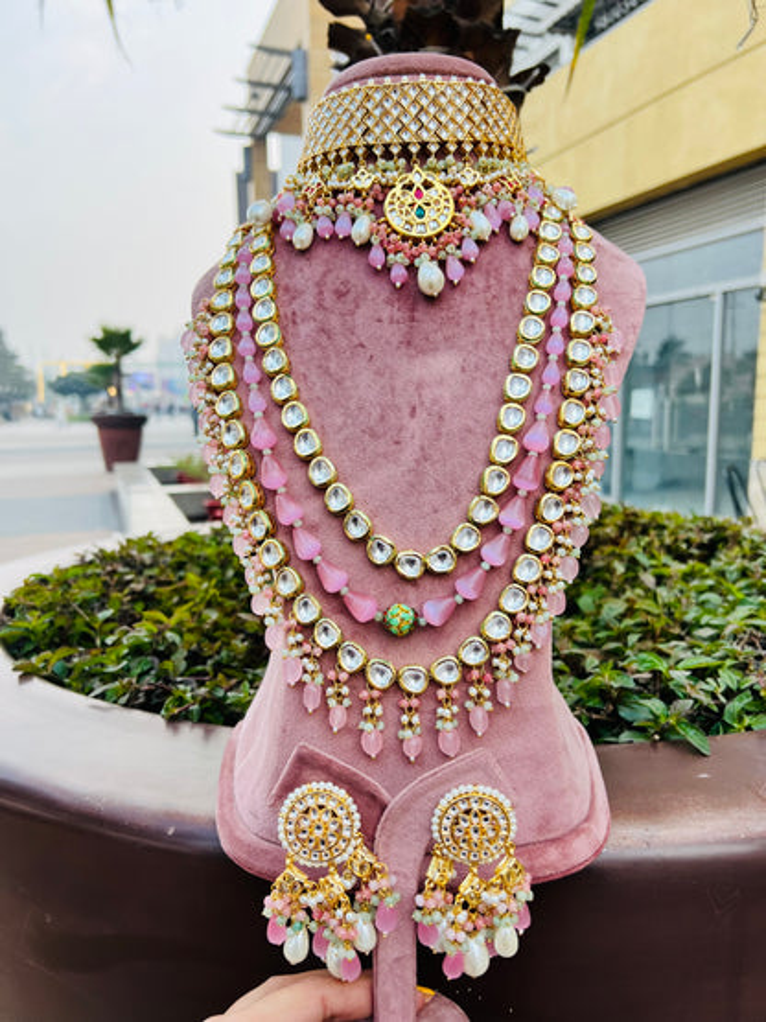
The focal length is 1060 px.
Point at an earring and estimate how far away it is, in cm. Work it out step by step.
Location: (332, 892)
Edge pixels: (315, 783), (339, 978)
Size in pixels = sqrt((339 - 315)**2 + (978 - 783)**2) = 196 px
Physical size ~ 8.8 cm
Distance = focal length * physical size / size in pixels = 1060 * 8.8 / 196 = 47.6 cm
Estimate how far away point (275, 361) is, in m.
0.53
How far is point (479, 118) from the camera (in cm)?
54.7
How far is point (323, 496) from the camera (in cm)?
52.5
